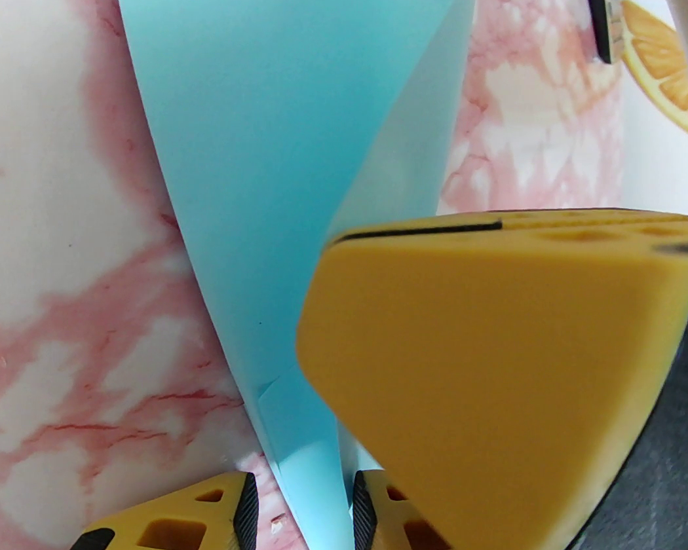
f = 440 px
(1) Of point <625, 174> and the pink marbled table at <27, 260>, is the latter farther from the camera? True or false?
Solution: False.
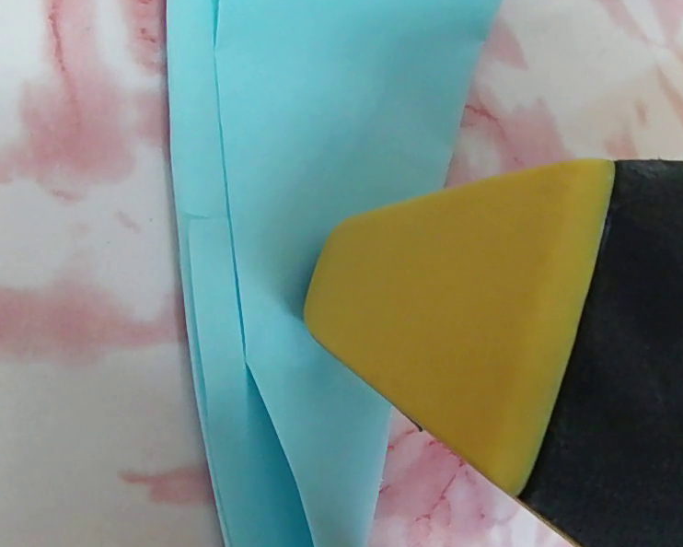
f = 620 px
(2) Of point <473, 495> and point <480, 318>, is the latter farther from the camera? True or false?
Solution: False.
